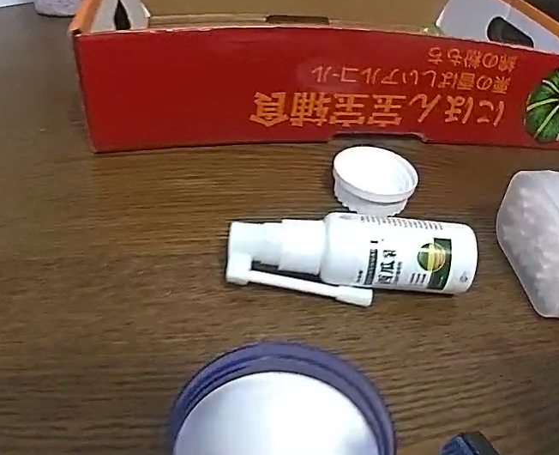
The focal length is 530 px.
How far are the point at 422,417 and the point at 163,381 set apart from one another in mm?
89

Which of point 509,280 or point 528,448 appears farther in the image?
point 509,280

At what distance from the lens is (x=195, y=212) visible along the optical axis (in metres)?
0.24

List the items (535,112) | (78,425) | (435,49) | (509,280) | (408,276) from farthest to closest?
(535,112)
(435,49)
(509,280)
(408,276)
(78,425)

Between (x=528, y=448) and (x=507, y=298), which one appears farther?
(x=507, y=298)

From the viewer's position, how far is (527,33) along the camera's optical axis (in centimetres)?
36.7

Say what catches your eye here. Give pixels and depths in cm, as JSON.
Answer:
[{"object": "white spray bottle", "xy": [357, 258], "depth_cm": 19.3}, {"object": "round blue lid", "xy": [281, 453], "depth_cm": 15.0}, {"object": "red box", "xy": [339, 100], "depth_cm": 27.5}, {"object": "small white cap", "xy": [374, 179], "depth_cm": 24.3}]

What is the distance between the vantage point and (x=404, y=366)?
182mm

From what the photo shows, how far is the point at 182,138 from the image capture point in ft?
0.90

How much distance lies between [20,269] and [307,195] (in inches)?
5.39

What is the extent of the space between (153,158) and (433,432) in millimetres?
192

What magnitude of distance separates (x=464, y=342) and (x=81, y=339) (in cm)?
14.5

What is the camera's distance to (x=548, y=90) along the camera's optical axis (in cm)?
29.0

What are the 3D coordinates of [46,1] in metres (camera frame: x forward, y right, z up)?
(0.460, -0.225, 0.233)

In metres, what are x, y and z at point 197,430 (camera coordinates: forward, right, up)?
(0.153, -0.025, -0.062)

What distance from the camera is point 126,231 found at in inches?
8.91

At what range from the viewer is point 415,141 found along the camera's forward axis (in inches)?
12.06

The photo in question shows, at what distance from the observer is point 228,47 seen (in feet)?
0.80
